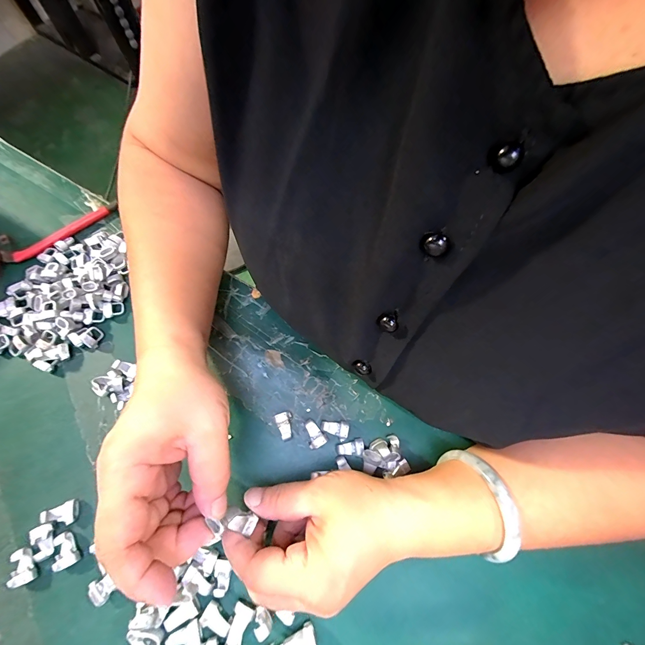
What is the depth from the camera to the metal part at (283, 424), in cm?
26.0
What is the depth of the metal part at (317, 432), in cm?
25.9
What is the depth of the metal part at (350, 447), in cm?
25.5
